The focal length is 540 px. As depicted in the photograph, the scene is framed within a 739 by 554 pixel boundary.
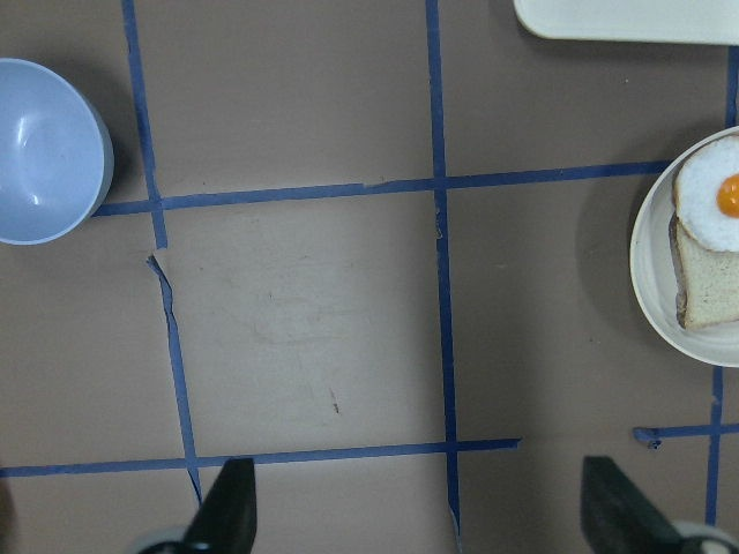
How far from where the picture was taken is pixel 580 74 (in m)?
0.43

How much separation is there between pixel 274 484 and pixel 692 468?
0.39 meters

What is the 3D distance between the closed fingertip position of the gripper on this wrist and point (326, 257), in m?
0.32

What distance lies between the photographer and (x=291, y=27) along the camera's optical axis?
43.1 centimetres

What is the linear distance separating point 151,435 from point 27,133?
0.28 m

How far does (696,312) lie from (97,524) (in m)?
0.58

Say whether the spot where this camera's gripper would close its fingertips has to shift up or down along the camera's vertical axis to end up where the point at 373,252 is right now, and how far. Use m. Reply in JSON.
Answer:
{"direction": "up", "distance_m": 0.081}

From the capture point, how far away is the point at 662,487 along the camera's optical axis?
49.8 centimetres

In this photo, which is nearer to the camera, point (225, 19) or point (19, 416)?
point (225, 19)

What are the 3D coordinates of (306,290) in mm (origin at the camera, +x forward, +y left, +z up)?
(469, 58, -10)

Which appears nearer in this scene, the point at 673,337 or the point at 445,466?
the point at 673,337

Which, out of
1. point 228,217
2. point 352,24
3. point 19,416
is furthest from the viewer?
point 19,416

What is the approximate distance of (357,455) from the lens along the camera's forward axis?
1.629 ft

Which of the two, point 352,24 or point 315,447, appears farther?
point 315,447

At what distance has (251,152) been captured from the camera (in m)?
0.45

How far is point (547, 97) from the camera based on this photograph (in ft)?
1.44

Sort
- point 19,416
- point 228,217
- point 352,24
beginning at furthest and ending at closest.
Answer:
point 19,416
point 228,217
point 352,24

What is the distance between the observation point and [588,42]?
0.43m

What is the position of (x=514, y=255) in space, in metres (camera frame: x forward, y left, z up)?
(0.462, -0.122, 0.020)

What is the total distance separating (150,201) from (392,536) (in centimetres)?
37.8

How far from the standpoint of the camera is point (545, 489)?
500mm

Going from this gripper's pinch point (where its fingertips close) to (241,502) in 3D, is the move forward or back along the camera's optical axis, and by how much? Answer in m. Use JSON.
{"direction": "back", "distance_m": 0.029}

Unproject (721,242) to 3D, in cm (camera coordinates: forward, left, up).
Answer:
(42.9, -28.0, 2.9)

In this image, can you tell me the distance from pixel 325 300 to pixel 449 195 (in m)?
0.14

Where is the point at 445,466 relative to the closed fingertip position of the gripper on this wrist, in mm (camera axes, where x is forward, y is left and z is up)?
(337, -55, -117)

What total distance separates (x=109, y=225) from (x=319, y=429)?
25.8 centimetres

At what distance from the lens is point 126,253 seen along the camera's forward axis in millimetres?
464
